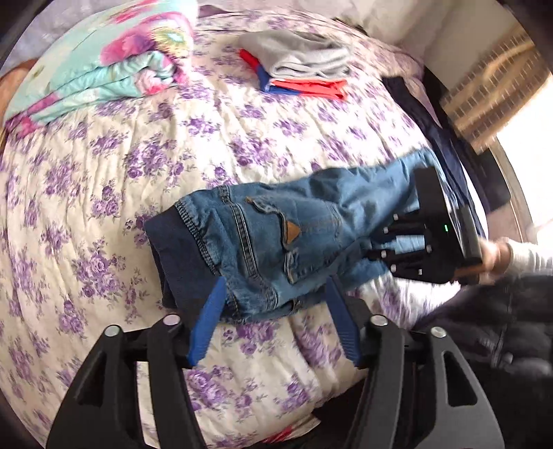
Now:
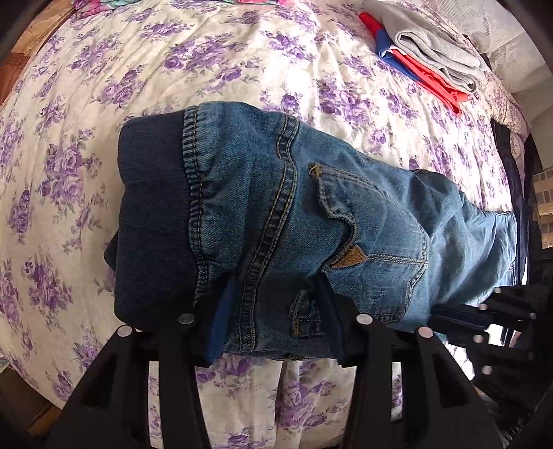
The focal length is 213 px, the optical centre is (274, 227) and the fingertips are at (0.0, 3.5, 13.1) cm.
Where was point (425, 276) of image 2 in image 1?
[345, 227]
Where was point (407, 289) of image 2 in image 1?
[336, 240]
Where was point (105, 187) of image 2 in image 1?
[139, 270]
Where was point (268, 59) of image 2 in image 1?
[194, 146]
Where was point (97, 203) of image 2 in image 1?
[138, 282]
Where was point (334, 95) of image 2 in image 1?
[243, 149]
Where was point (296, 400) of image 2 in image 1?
[311, 342]
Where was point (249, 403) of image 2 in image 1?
[285, 355]
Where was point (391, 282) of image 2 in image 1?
[324, 239]
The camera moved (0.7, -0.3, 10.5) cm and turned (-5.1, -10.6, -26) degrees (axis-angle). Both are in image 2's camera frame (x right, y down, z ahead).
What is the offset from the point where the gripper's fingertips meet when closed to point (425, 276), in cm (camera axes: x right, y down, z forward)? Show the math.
In image 1: (345, 227)
Lens distortion: too large to triangulate
Depth ≈ 15.8 cm
Right of the camera ≈ 14.0 cm
Down from the camera ≈ 4.6 cm
From the fingertips = (right, down, depth) − fingertips = (14.0, 4.6, 15.8) − (0.0, 3.5, 13.1) = (14.0, 1.1, 2.7) cm
Between the fingers? no
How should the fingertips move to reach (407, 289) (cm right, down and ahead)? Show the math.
In image 1: (336, 240)
Lens distortion: too large to triangulate
Depth ≈ 14.7 cm
Right of the camera ≈ 11.1 cm
Down from the camera ≈ 5.3 cm
From the fingertips = (right, down, depth) − fingertips = (11.1, 5.3, 14.7) − (0.0, 3.5, 13.1) = (11.1, 1.8, 1.6) cm
Between the fingers? no
